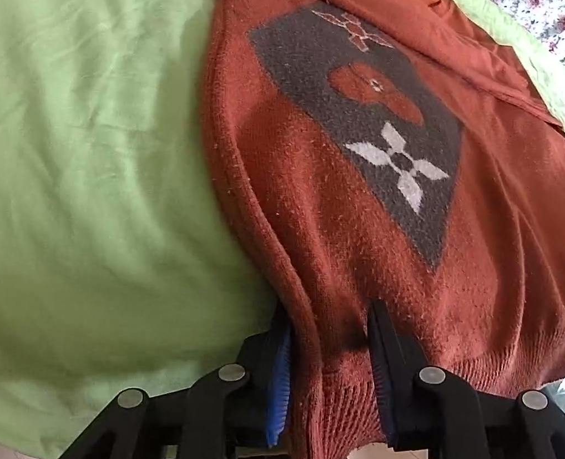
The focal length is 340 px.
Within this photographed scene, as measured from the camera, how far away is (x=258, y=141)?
0.13 m

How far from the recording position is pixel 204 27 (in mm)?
160

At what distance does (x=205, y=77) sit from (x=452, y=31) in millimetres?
357

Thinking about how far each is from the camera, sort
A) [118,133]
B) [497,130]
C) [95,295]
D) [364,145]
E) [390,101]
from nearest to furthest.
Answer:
1. [95,295]
2. [118,133]
3. [364,145]
4. [390,101]
5. [497,130]

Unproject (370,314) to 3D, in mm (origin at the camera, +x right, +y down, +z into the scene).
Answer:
(28, 28, 106)

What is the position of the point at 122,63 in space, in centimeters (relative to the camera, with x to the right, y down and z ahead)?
(-7.2, -7.0, 12.5)

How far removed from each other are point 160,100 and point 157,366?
97 millimetres

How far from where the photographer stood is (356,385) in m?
0.11

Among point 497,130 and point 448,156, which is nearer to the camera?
point 448,156

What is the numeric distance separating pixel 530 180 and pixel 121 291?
0.31 m

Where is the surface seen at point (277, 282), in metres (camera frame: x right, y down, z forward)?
(-0.002, 0.016, 0.106)

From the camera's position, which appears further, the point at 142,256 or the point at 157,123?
the point at 157,123

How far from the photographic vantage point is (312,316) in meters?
0.10

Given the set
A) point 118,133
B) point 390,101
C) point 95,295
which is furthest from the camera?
point 390,101

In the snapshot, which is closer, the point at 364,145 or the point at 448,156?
the point at 364,145

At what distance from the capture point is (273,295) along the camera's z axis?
11.2 cm

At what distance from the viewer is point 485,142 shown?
0.23 m

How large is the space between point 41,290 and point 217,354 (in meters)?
0.06

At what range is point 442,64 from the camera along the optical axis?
283 millimetres

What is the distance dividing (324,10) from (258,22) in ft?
0.25

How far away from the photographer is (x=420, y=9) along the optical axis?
0.32 meters

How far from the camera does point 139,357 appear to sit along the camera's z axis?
9.0 centimetres

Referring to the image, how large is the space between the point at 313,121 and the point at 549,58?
91.2 cm
